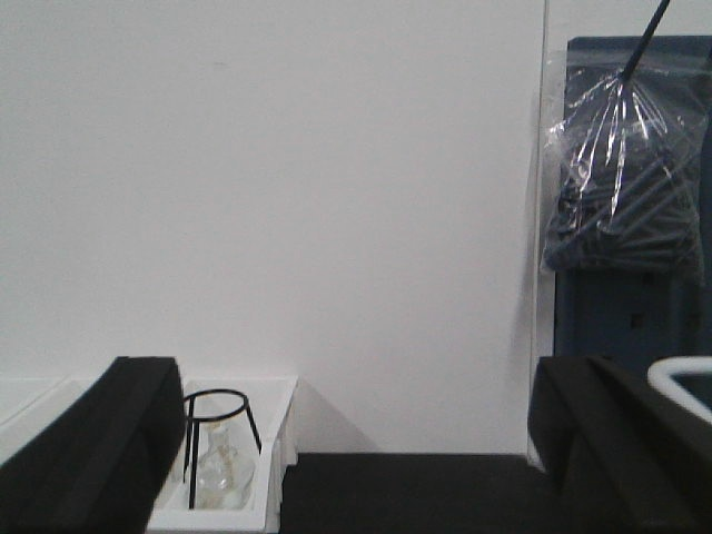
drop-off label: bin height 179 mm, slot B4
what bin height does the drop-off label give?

179 mm

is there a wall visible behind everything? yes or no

Yes, there is.

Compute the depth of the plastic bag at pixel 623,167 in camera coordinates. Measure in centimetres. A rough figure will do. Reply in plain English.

The distance between the lens and the plastic bag at pixel 623,167 is 62 centimetres.

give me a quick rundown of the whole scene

A dark surface sits in front of a plain pale wall, with two dark gripper fingers at the lower left and right. On the left, a white tray holds clear glassware and a black ring on legs. On the right, a clear plastic bag with dark contents hangs in front of a dark blue panel, with part of a white-rimmed item below it.

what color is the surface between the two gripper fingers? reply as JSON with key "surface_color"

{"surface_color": "black"}

